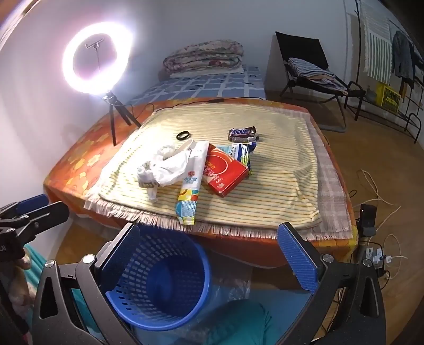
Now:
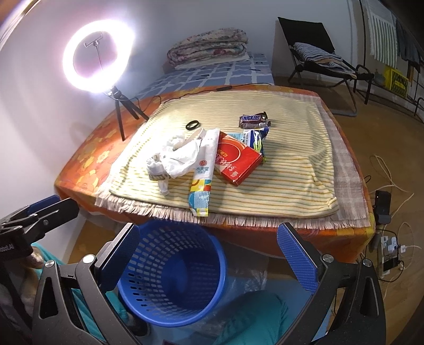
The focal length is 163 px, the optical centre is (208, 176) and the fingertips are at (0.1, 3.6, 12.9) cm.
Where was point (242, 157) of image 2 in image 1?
[229, 170]
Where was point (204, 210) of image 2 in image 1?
[191, 219]
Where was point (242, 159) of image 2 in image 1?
[229, 171]
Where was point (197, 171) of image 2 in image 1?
[185, 181]
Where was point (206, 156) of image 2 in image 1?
[194, 167]
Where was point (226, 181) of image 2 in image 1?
[212, 192]
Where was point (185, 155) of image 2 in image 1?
[175, 165]
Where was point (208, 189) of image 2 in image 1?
[195, 199]
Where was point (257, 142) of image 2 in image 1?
[244, 156]
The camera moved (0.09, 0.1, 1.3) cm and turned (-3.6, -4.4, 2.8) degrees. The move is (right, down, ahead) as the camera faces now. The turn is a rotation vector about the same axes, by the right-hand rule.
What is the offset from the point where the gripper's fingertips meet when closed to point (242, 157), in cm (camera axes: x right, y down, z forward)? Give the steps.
In image 1: (229, 170)
Lens distortion: small
Without the rotation = (229, 170) rotated by (3.6, 4.4, -2.8) degrees = (241, 158)
Shift in x = 241 − 242 = -1 px, too small to triangulate
Depth by eye ≈ 30.9 cm
Right of the camera = (x − centre x) × depth / focal length = (242 − 208) × 30.9 / 163 = 6.4 cm
Down from the camera = (y − centre y) × depth / focal length = (157 − 176) × 30.9 / 163 = -3.6 cm
Offset = (right, down, depth) − fingertips = (6.4, -3.6, 30.9) − (0.1, 3.6, 12.9) = (6.3, -7.2, 18.0) cm
Between the fingers? no
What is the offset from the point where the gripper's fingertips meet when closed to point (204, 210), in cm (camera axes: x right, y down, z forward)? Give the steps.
In image 1: (191, 219)
Lens distortion: small
Without the rotation = (191, 219) rotated by (3.6, 4.4, -2.8) degrees = (206, 208)
Shift in x = 206 − 204 = 2 px, too small to triangulate
Depth by eye ≈ 26.8 cm
Right of the camera = (x − centre x) × depth / focal length = (204 − 208) × 26.8 / 163 = -0.7 cm
Down from the camera = (y − centre y) × depth / focal length = (210 − 176) × 26.8 / 163 = 5.6 cm
Offset = (right, down, depth) − fingertips = (-0.7, 5.6, 26.8) − (0.1, 3.6, 12.9) = (-0.8, 2.0, 13.9) cm
Between the fingers? no
